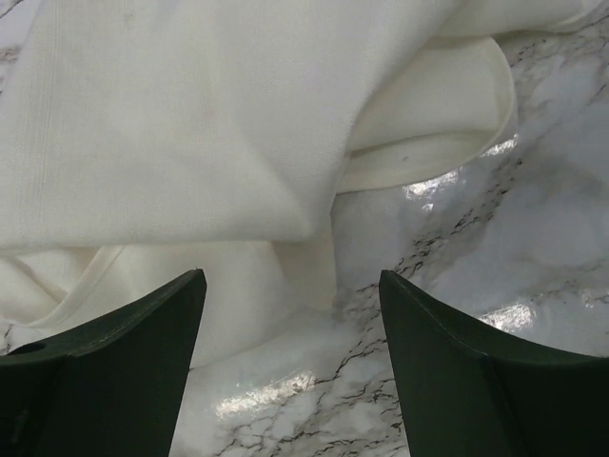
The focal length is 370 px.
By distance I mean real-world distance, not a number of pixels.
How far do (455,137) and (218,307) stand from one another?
0.155m

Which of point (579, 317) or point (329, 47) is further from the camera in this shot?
point (579, 317)

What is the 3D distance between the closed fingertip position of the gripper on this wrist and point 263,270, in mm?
58

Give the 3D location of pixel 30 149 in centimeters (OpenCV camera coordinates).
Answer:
(-12.4, -3.7, 16.5)

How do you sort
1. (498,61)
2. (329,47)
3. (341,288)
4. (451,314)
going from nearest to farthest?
(451,314) → (329,47) → (498,61) → (341,288)

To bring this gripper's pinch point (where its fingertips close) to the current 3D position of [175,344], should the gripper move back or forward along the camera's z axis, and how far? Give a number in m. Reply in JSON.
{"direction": "back", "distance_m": 0.032}

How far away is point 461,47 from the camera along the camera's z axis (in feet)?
0.545

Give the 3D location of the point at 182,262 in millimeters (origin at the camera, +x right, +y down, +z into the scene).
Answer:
(-72, 17, 213)

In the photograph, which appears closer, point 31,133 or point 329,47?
point 329,47

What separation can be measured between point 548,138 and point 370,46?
110 millimetres

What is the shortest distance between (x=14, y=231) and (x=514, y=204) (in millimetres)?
231

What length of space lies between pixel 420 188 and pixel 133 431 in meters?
0.156

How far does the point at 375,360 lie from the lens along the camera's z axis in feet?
0.648

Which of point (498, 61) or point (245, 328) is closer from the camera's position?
point (498, 61)

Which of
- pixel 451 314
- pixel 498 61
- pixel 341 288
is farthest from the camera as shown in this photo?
pixel 341 288

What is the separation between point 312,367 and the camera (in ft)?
0.670

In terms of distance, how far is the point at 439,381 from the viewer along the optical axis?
0.279 ft

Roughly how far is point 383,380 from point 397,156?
11.7cm

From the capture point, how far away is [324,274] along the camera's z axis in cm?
19.9

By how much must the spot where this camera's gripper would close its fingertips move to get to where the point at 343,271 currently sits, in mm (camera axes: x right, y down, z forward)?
(25, 2, 48)

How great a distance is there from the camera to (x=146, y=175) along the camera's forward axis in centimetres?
17.1

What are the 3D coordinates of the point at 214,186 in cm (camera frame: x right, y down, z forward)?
(-4.2, -2.1, 17.1)

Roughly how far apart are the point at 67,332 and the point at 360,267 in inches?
5.41

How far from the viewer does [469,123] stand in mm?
173

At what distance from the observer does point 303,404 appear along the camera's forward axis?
20.7cm

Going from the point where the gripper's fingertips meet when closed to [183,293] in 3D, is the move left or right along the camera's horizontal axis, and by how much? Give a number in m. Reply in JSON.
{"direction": "left", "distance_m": 0.035}

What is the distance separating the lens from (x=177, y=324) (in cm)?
11.9
